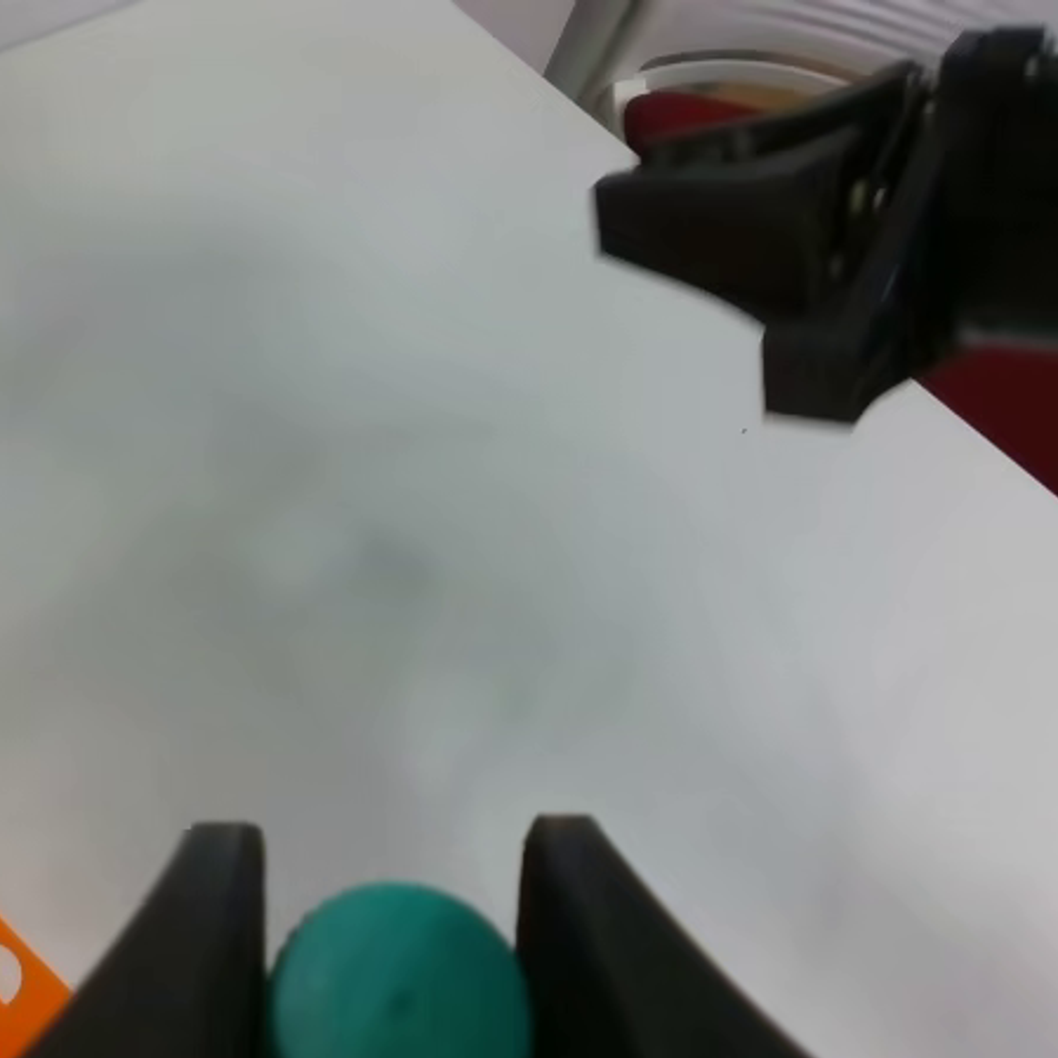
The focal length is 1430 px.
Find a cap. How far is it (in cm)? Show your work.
Position in the image: (397, 988)
Opposite edges: (267, 1007), (529, 1007)
Apparent size = 529 - 267 = 262 px
True size: about 2.0 cm
Distance from the camera = focal length * true size / apparent size = 1430 * 2.0 / 262 = 10.9 cm
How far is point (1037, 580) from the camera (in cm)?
59.4
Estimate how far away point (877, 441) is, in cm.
61.1
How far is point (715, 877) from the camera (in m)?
0.460
